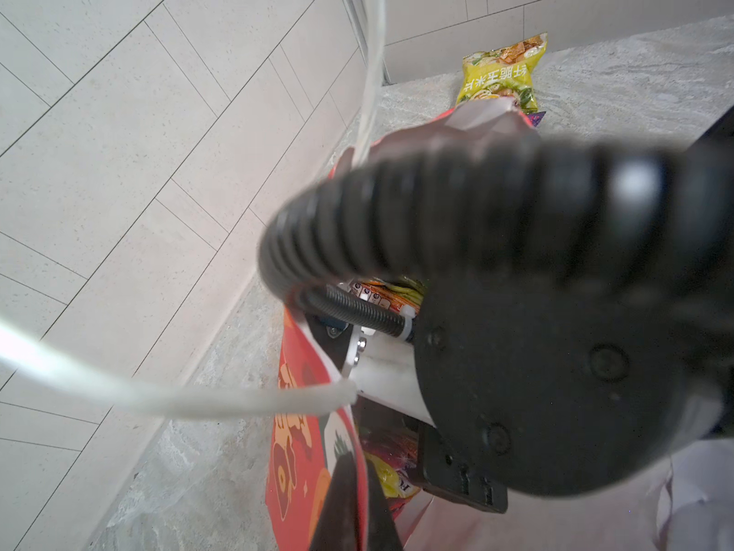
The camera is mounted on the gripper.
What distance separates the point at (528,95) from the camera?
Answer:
499 millimetres
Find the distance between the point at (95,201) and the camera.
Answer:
390 millimetres
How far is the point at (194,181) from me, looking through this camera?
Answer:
491 millimetres
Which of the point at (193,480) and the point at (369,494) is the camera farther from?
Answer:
the point at (193,480)
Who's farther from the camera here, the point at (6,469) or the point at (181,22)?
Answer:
the point at (181,22)
